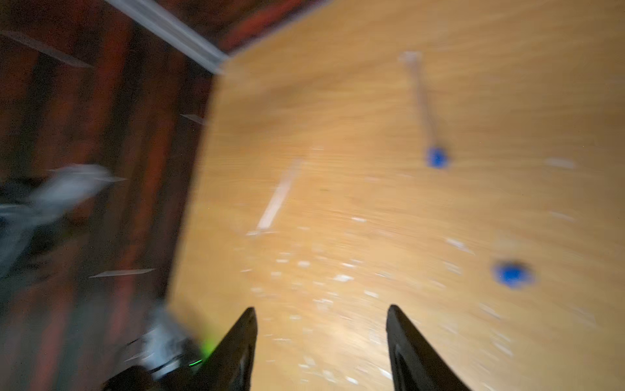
Where along the depth axis is pixel <481, 154>, counting from the camera? Report lengths in inches. Leave out the unit. Answer: 9.1
Can you estimate how far pixel <481, 154> is from pixel <495, 124>? Report lengths in inches. Leave out the unit. Answer: 1.2
I'd like the distance from the camera to pixel <466, 327>. Report lengths in inches. Leave out the unit. Answer: 8.5
I want to know how far pixel <522, 376> is from the camera. Report lengths in inches. Leave out the unit. Answer: 7.4
Give me the depth of pixel <411, 28>. Report lengths in inches. Leave out the unit. Answer: 12.1
please estimate depth for pixel <328, 351>
Report lengths in inches. Leave out the unit. Answer: 11.8
From this vantage point, how far off is pixel <495, 124>? Report lengths in inches. Leave out the unit. Answer: 9.0
If I'm looking through this camera, how far away is pixel <358, 180>? Report lengths in inches. Leave out the unit. Answer: 12.4
